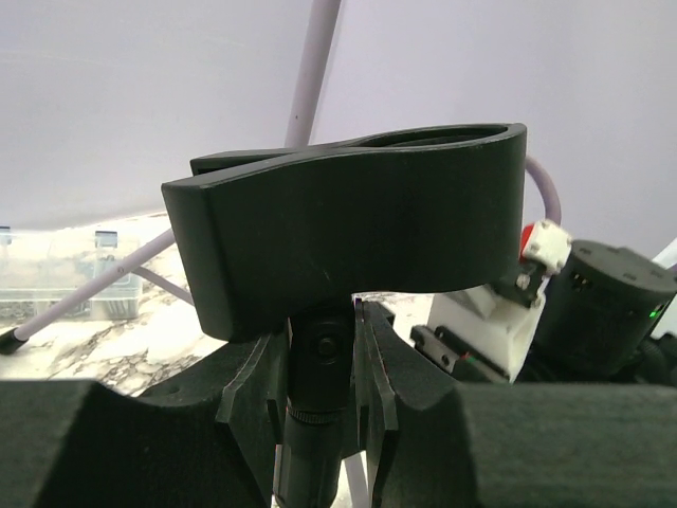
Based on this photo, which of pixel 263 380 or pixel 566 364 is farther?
pixel 566 364

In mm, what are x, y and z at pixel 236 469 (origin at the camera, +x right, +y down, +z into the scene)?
(-17, 35, 68)

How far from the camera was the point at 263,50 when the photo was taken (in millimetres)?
765

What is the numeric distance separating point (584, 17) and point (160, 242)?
0.72m

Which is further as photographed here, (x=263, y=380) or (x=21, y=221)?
(x=21, y=221)

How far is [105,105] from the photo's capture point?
0.59 metres

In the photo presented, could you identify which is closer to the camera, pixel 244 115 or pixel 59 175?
pixel 59 175

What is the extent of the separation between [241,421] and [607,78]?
80.7 cm

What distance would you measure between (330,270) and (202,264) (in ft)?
0.10

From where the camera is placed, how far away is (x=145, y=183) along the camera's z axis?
2.291ft

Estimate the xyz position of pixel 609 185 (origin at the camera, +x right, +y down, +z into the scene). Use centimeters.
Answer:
(45.7, -12.5, 70.1)

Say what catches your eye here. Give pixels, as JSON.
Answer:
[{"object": "clear plastic compartment box", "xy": [53, 277]}]

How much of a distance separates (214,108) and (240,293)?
28.60 inches

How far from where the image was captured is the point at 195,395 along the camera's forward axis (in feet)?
0.22

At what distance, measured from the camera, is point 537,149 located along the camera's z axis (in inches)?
29.54

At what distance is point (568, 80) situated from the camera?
0.69 m

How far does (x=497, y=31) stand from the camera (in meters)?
0.74

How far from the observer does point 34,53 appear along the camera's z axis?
49.4cm
